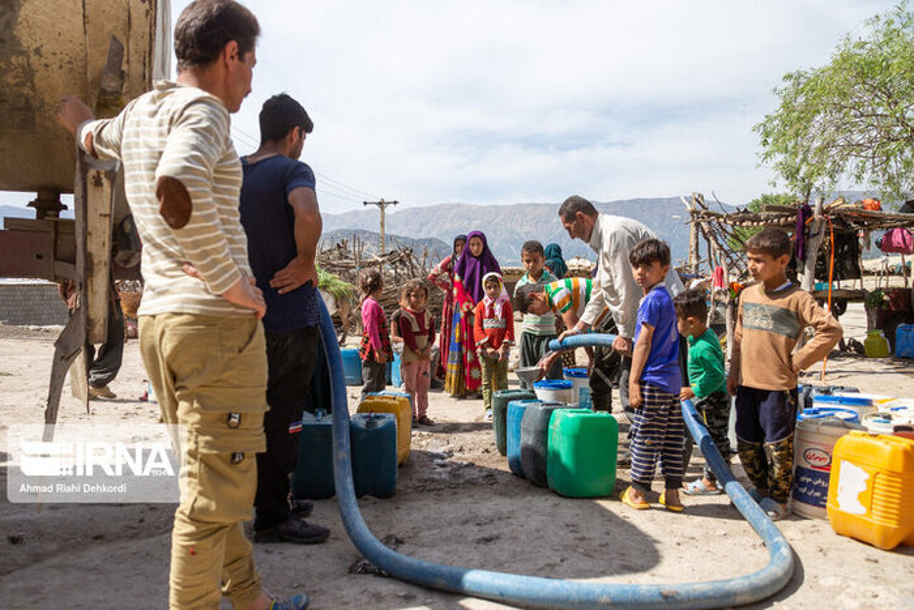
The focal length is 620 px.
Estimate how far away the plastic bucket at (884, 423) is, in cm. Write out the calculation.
Opposite edges: (862, 422), (912, 424)
Physical size ≈ 29.1 cm
Apparent size = √((912 − 862)² + (424 − 422)²) = 50 px
Distance = focal length × physical size ÷ apparent size = 620 × 29.1 ÷ 50 = 360.8 cm
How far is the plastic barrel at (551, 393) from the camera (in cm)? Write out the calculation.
Opposite edges: (534, 391), (573, 392)
Physical size ≈ 30.0 cm
Apparent size = √((573 − 534)² + (392 − 391)²) = 39 px
Distance = focal length × physical size ÷ apparent size = 620 × 30.0 ÷ 39 = 476.9 cm
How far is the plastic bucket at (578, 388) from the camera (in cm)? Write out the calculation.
Opposite edges: (576, 367), (580, 407)
Physical size ≈ 38.0 cm
Apparent size = √((580 − 576)² + (407 − 367)²) = 40 px
Distance = focal length × physical size ÷ apparent size = 620 × 38.0 ÷ 40 = 589.0 cm
